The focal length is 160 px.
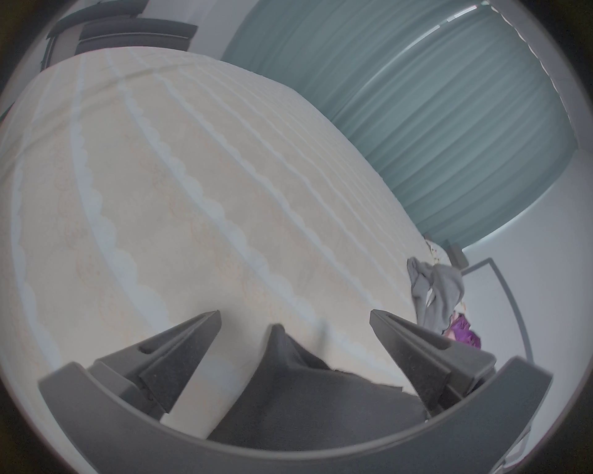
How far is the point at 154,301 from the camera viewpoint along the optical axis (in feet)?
0.230

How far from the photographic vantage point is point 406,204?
1215mm

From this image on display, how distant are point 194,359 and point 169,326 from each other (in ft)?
0.088

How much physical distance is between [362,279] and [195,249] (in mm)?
199

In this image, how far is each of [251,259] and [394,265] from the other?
318 mm

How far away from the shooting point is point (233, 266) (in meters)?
0.112

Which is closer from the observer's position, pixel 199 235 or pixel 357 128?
pixel 199 235

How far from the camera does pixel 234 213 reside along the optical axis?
5.24 inches

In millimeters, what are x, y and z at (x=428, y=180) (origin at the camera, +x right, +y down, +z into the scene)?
(1087, -463, 1029)

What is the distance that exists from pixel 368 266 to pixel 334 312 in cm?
11.6

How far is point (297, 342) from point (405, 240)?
21.63 inches

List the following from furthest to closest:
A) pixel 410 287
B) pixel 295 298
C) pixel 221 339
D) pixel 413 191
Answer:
1. pixel 413 191
2. pixel 410 287
3. pixel 295 298
4. pixel 221 339

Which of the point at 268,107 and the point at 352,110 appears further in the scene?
the point at 352,110

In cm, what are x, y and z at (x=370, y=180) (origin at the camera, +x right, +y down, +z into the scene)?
(31.8, -23.9, 61.6)

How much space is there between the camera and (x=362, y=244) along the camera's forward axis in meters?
0.256

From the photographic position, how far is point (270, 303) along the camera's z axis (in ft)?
0.380

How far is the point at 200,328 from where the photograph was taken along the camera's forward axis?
0.221 feet

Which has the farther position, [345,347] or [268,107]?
[268,107]

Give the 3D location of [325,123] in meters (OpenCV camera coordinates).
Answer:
(0.155, -0.590, 0.716)

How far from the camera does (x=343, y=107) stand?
3.434ft

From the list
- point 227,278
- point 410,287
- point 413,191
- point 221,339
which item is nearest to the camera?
point 221,339

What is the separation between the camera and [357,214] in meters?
0.305

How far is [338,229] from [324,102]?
140.9cm
